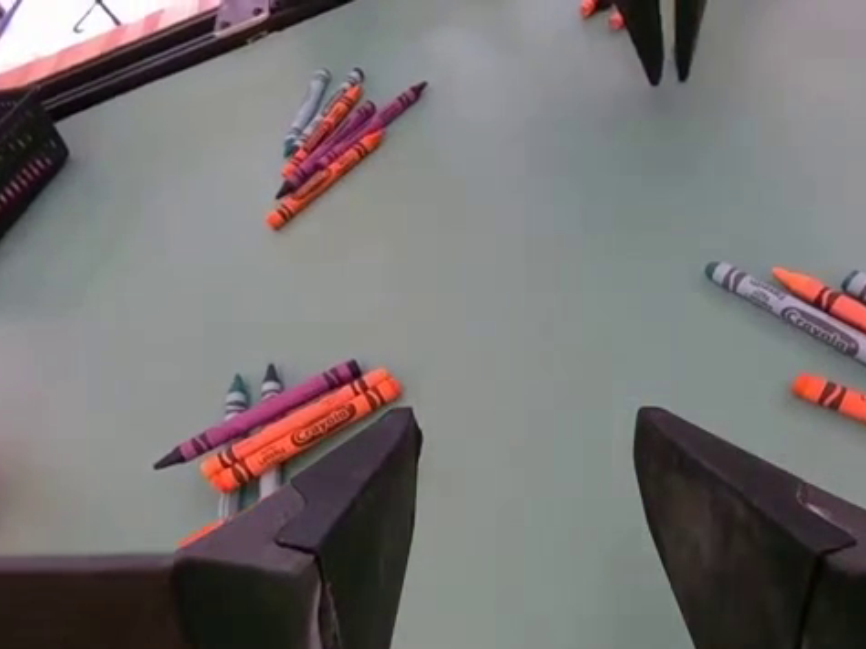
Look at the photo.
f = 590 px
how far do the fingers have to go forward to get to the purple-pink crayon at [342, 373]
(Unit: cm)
14.7 cm
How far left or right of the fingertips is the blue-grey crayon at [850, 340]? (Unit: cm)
right: 12.6 cm
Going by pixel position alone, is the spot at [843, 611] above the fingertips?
no
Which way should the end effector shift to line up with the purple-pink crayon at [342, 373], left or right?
left
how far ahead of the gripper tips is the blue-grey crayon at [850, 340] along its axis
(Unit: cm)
10.2 cm
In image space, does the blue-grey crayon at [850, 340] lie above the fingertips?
yes
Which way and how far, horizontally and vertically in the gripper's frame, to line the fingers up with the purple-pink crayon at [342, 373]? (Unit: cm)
left: 6.9 cm and down: 5.3 cm
